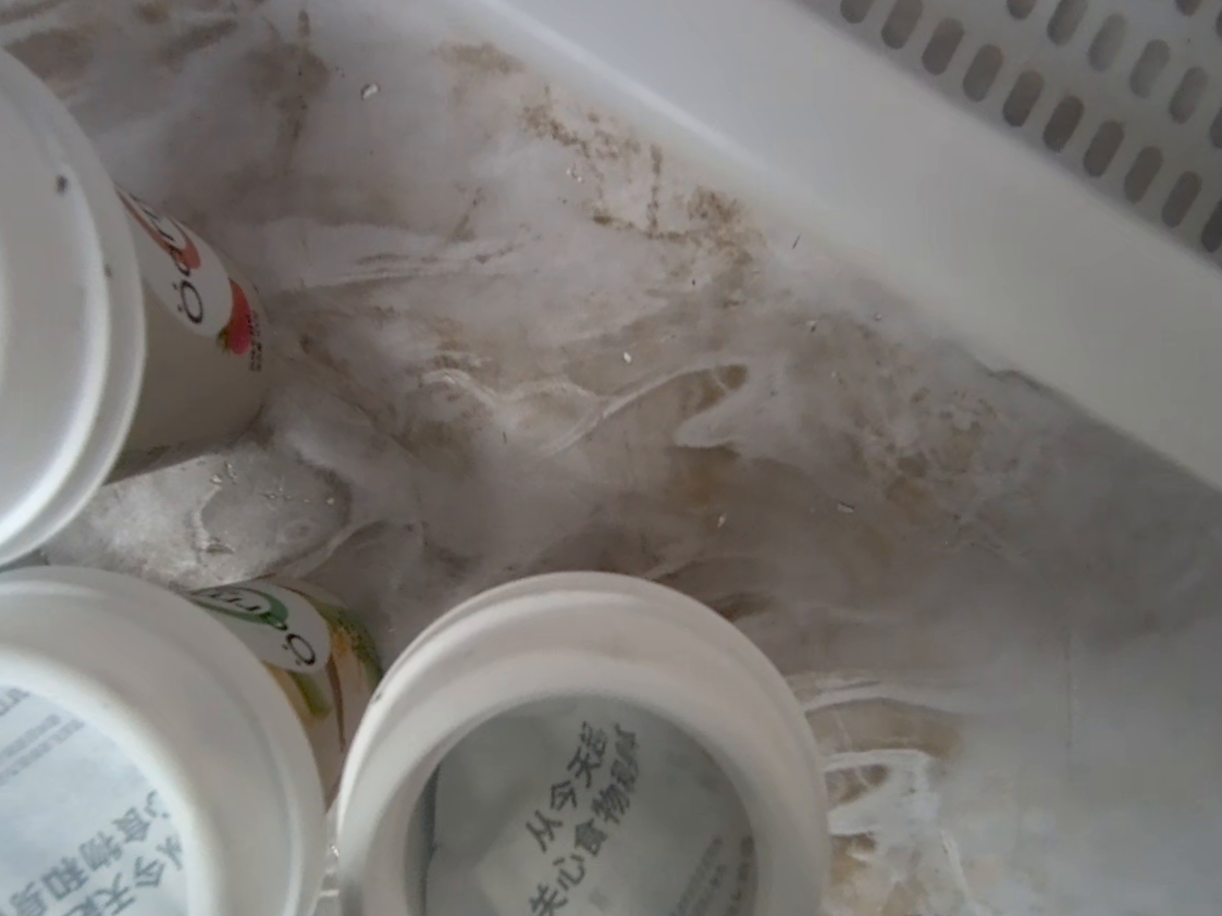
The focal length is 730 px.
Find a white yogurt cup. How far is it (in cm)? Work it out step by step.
Position in the image: (576, 898)
Endpoints: (341, 864), (825, 832)
Size in the image = √((825 - 341)² + (864 - 832)²) = 485 px
True size ≈ 6.3 cm
Distance = focal length · true size / size in the image = 730 · 6.3 / 485 = 9.5 cm
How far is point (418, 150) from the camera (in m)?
0.158
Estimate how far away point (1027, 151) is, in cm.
14.9
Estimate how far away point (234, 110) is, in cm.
15.8
